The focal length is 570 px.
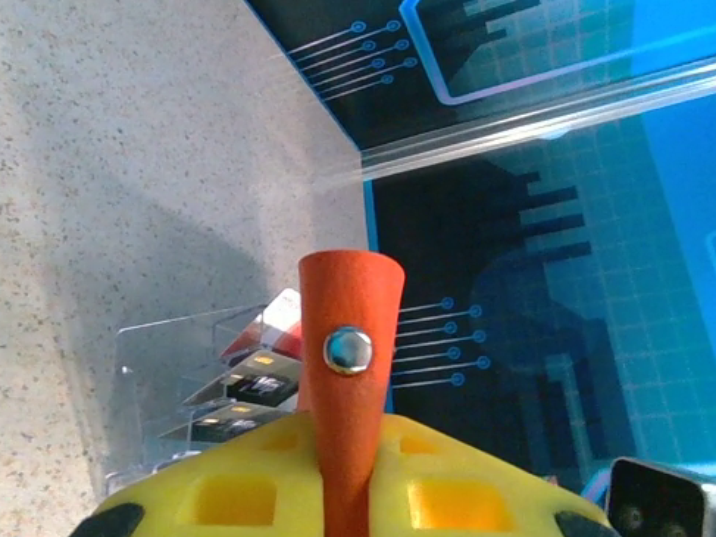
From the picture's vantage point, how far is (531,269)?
0.837 meters

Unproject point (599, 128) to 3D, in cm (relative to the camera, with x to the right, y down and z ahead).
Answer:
(36.2, -21.0, 85.8)

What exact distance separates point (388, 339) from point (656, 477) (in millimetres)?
187

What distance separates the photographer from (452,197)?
0.916m

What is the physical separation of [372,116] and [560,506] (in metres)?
0.851

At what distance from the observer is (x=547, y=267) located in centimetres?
83.0

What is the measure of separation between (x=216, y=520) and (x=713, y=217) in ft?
2.806

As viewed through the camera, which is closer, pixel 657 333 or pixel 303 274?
pixel 303 274

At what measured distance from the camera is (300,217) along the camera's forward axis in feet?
2.101

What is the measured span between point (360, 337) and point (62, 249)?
0.280m

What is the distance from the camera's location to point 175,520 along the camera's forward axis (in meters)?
0.061

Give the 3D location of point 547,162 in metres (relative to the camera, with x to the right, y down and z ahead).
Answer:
(0.289, -0.162, 0.874)

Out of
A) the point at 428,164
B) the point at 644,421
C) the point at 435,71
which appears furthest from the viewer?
the point at 428,164

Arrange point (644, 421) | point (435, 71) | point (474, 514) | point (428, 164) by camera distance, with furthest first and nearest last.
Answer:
point (428, 164) > point (435, 71) > point (644, 421) > point (474, 514)

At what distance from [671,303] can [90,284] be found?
710 millimetres

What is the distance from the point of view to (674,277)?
30.07 inches

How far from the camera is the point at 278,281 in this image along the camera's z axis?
1.821 feet

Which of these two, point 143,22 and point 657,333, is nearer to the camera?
point 143,22

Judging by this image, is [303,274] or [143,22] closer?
[303,274]

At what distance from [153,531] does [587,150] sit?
0.899m

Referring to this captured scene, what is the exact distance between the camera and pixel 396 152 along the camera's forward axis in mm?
942

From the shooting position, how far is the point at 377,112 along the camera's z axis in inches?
34.05

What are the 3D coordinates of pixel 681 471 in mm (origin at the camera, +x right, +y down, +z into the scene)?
(120, 75, 219)
